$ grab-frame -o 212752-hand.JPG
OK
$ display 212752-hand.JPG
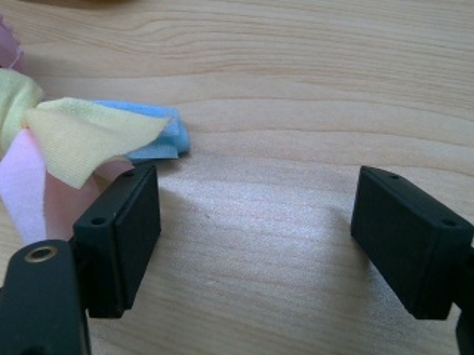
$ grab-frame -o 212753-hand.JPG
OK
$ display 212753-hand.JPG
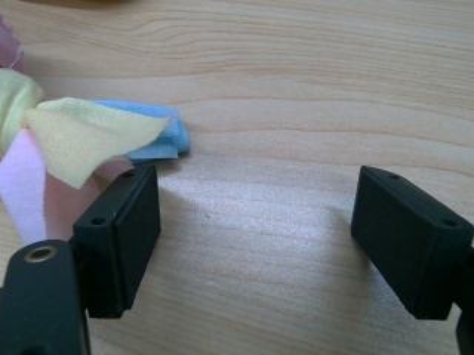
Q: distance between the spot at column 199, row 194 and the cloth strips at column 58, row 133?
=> 48 mm
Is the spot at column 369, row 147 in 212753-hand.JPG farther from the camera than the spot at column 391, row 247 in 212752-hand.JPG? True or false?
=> True
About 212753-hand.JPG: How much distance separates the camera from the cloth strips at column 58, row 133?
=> 79 mm
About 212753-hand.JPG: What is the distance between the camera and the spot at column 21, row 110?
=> 91 mm
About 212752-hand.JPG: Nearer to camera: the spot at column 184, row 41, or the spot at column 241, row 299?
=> The spot at column 241, row 299
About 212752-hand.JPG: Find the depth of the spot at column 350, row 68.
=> 141 mm
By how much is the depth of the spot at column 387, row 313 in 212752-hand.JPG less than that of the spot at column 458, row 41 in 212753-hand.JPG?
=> 57 mm
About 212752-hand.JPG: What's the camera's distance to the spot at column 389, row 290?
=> 96 mm
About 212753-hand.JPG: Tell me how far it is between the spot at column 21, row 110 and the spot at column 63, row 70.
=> 56 mm
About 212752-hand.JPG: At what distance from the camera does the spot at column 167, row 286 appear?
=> 96 mm
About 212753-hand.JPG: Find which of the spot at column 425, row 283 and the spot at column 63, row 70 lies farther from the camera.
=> The spot at column 63, row 70
